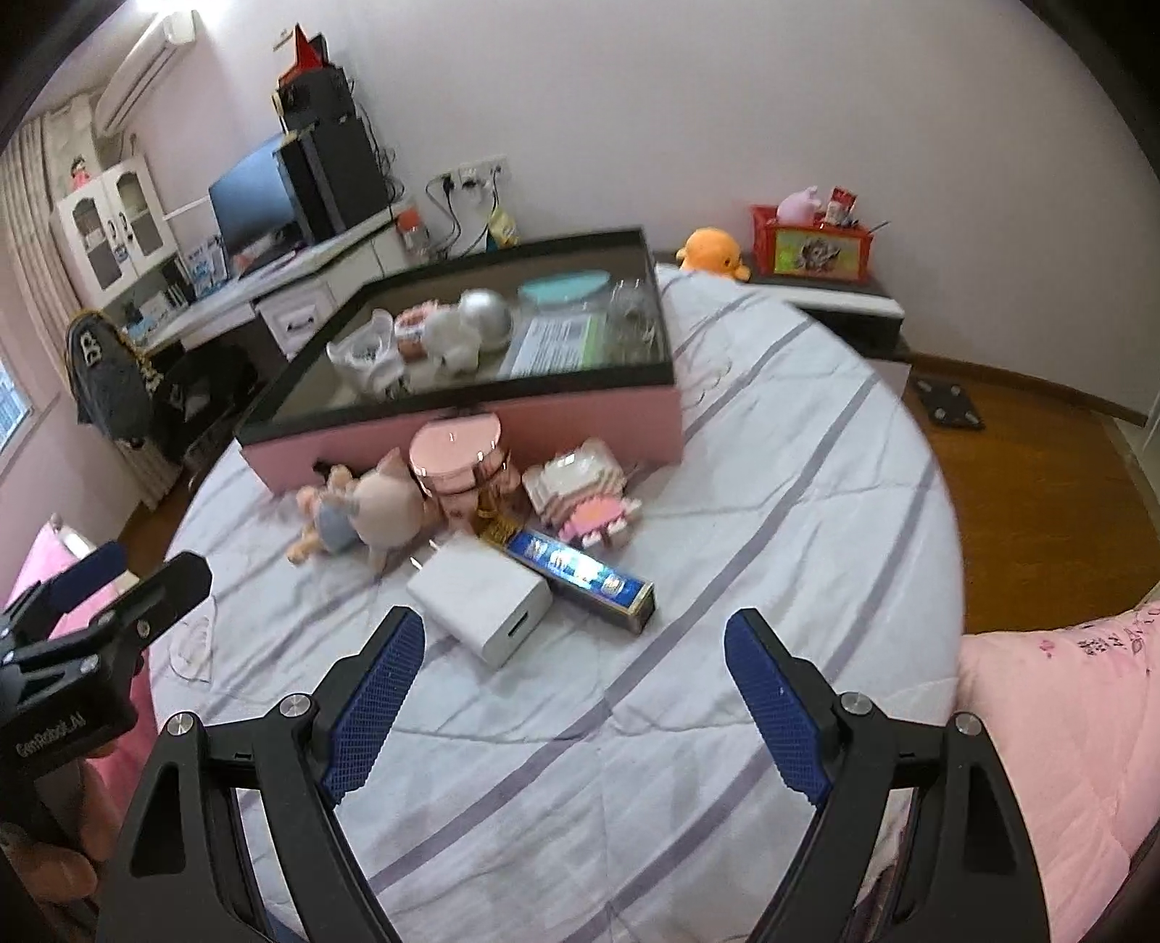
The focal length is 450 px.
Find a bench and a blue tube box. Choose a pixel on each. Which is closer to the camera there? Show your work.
Bench: pixel (762, 508), depth ≈ 19.5 cm
Blue tube box: pixel (580, 572), depth ≈ 17.3 cm
Comparison: 17.3 < 19.5
Closer to the camera: blue tube box
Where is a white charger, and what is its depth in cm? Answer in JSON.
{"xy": [478, 606], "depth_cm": 16.8}
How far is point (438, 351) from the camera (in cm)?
29.0
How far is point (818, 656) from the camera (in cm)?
14.3
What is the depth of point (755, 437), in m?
0.224
